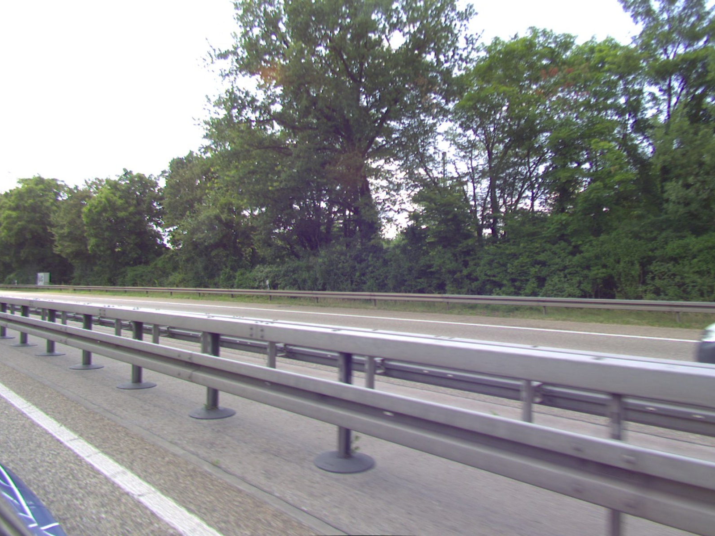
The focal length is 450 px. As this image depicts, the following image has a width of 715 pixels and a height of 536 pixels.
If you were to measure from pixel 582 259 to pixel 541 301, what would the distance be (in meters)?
3.01

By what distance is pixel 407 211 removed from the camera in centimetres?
2355

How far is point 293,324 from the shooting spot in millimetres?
16533

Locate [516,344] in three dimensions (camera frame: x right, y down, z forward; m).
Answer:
(4.03, 1.87, 11.16)

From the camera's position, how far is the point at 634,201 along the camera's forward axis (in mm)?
20430

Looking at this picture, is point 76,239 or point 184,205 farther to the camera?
point 76,239

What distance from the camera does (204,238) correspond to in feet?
113

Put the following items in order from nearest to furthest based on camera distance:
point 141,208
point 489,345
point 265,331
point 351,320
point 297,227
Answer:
point 489,345 → point 265,331 → point 351,320 → point 297,227 → point 141,208

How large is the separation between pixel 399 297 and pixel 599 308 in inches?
436

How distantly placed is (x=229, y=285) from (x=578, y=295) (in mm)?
24749

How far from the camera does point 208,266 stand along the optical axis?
35088mm

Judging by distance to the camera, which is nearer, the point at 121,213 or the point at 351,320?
the point at 351,320

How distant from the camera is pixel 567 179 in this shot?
1732 centimetres

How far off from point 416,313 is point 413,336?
6.26 metres

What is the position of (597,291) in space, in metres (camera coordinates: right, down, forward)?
(9.42, 0.92, 17.29)

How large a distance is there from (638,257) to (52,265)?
67.4 meters

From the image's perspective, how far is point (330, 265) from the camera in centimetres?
2665

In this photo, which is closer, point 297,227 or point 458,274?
point 458,274

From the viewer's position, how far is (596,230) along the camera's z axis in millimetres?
18111

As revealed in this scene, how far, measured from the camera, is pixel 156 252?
45.9 m

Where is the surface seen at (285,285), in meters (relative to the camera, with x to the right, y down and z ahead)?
(-4.70, 1.13, 29.56)

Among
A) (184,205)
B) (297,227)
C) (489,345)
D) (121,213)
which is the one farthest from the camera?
(121,213)

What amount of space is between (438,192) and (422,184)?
259 cm
